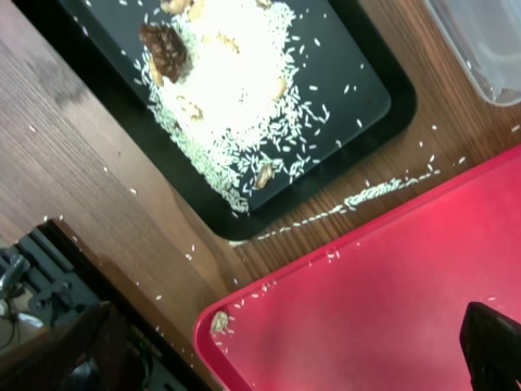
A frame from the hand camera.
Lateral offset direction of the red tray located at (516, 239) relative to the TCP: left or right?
right

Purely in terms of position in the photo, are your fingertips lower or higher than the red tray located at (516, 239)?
lower

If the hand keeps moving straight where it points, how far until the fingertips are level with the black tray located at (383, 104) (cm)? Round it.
22 centimeters

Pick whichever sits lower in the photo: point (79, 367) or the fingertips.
point (79, 367)

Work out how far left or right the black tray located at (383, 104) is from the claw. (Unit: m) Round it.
right by 0.07 meters

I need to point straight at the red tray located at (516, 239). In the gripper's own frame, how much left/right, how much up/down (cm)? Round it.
right by 20 centimeters / down by 10 centimeters

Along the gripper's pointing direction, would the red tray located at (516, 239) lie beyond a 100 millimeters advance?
yes

